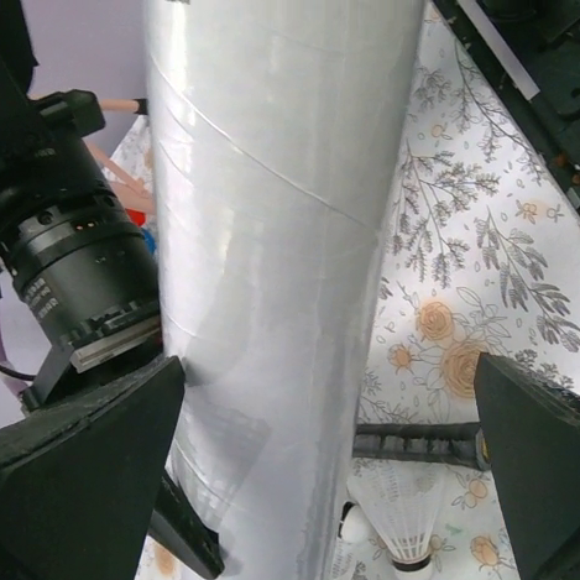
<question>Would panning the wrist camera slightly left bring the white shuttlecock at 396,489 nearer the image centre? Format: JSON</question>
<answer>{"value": "no"}</answer>
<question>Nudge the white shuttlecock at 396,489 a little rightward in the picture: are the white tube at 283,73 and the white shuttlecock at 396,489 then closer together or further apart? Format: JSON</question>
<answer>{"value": "further apart"}</answer>
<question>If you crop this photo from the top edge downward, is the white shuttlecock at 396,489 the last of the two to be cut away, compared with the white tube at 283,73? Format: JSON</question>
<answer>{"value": "yes"}</answer>
